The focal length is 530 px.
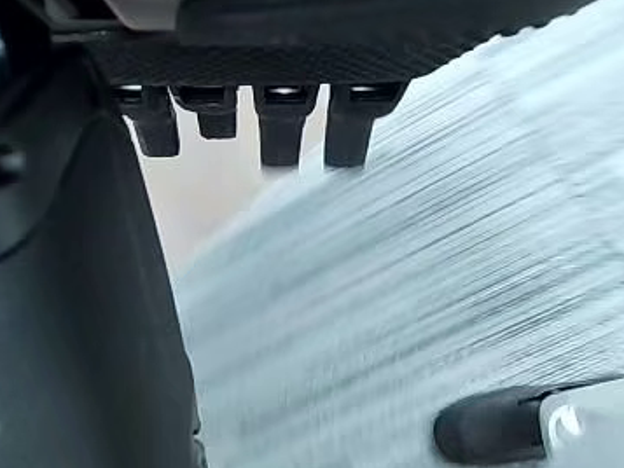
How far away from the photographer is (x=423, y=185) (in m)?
0.636

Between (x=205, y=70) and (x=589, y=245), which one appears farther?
(x=589, y=245)

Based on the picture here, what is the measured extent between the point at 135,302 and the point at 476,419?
532 millimetres

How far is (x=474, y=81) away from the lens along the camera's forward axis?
2.155 ft

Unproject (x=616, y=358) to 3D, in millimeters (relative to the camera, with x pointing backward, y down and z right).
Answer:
(-537, 120, 289)

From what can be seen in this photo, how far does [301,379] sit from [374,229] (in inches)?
7.69

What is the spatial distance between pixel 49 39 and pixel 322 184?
617 mm

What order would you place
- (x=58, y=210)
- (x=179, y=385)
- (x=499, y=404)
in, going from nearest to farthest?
(x=58, y=210) < (x=179, y=385) < (x=499, y=404)

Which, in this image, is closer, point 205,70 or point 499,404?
point 205,70

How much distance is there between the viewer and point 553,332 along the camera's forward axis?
0.558m

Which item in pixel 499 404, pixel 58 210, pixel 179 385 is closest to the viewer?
pixel 58 210

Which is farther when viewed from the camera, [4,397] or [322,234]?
[322,234]

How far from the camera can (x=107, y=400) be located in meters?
0.062

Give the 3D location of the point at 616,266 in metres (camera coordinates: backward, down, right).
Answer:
(-0.563, 0.033, 0.301)

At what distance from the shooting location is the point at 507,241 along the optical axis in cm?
59.5

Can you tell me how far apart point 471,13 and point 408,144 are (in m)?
0.606

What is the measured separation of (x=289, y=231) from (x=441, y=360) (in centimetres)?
23.3

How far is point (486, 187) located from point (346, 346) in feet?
0.779

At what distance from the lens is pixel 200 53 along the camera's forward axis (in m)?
0.074

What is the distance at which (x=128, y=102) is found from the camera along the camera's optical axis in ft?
0.296

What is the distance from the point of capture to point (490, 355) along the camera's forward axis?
22.27 inches

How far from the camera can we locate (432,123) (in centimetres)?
65.5

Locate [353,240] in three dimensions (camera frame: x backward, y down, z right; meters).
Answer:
(-0.639, 0.007, 0.048)
